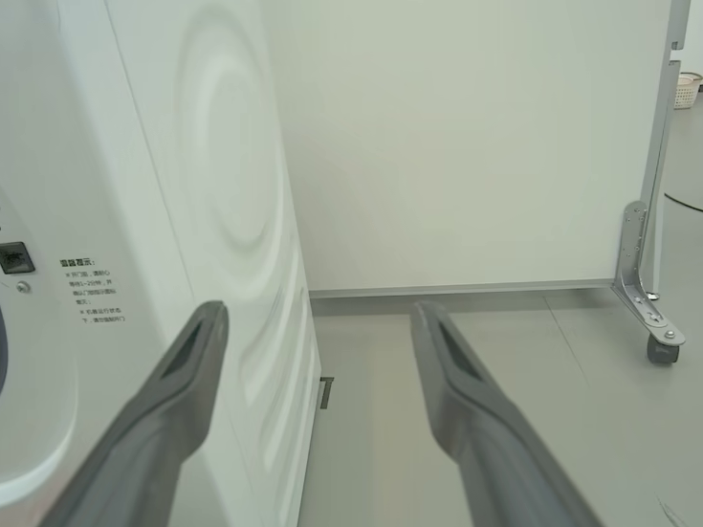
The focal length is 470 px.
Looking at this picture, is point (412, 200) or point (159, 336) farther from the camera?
point (412, 200)

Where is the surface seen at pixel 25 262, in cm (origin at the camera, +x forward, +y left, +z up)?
(28.7, 21.6, 0.2)

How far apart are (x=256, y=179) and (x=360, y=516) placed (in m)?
0.472

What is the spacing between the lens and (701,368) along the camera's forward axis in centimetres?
85.5

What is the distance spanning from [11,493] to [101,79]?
1.222 ft

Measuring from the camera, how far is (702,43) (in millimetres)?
2822

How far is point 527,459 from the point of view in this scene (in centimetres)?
7.2

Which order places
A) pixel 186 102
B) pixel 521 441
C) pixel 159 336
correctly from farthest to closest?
pixel 186 102
pixel 159 336
pixel 521 441

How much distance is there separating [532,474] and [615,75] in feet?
3.044

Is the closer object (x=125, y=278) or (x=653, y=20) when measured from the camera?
(x=125, y=278)

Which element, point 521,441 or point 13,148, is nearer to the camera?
point 521,441

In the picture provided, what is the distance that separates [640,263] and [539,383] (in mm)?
333

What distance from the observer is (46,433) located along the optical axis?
351 mm

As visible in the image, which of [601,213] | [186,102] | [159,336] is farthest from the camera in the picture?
[601,213]

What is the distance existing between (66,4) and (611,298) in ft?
3.671

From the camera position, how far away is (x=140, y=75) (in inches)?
11.35

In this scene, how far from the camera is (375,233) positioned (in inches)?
37.96

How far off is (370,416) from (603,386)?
0.401m

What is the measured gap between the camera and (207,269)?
364 mm

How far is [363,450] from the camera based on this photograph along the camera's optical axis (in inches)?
28.83

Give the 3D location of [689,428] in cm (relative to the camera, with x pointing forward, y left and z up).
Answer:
(73.6, -50.8, -25.1)

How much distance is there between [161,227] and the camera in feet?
0.969

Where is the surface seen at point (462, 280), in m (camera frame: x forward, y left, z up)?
(1.002, -0.221, -0.036)
